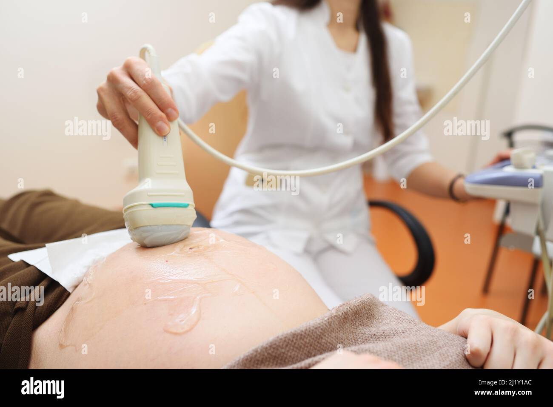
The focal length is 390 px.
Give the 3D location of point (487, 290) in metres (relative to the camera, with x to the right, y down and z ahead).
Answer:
(0.95, 0.39, 1.75)

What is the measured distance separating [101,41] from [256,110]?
418 mm

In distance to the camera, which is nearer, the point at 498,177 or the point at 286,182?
the point at 498,177

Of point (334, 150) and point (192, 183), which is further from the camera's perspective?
point (334, 150)

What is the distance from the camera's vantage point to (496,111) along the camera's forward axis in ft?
11.3

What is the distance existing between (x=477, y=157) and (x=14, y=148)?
3605 mm

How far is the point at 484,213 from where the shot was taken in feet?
9.77

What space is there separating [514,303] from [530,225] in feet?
3.92

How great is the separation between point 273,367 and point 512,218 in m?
0.52

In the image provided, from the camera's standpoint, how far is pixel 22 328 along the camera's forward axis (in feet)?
1.55

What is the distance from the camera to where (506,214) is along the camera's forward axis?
1.60 meters

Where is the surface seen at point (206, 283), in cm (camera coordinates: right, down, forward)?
(-8, 10, 46)

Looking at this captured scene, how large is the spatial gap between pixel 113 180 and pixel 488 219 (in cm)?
271

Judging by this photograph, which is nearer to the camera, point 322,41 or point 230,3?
point 230,3

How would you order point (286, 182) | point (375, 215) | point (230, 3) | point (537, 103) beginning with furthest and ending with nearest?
1. point (375, 215)
2. point (537, 103)
3. point (286, 182)
4. point (230, 3)

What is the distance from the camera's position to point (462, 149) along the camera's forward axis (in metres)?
3.64

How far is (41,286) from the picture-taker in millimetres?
530

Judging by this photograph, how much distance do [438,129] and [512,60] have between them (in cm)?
80

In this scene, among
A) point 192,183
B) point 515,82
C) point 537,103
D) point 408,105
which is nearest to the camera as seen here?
point 192,183

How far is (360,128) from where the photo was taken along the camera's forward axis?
1042mm

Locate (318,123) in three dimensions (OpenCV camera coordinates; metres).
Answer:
(0.11, -0.20, 0.97)

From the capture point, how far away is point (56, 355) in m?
0.45

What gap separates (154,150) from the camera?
498 mm
